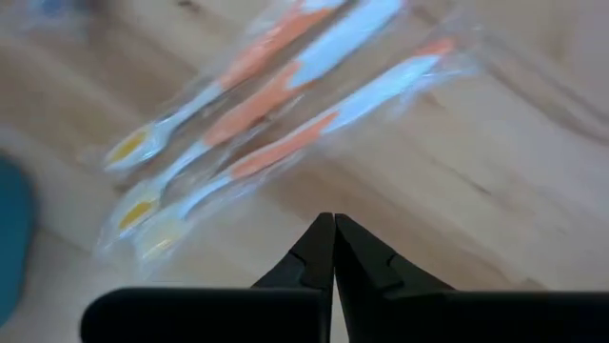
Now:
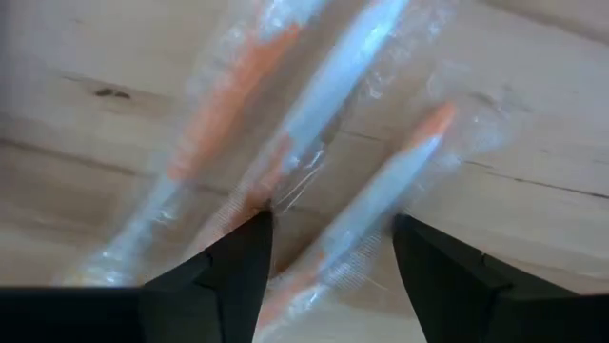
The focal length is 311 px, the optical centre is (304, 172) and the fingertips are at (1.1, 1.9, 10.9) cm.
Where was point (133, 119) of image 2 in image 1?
[197, 26]
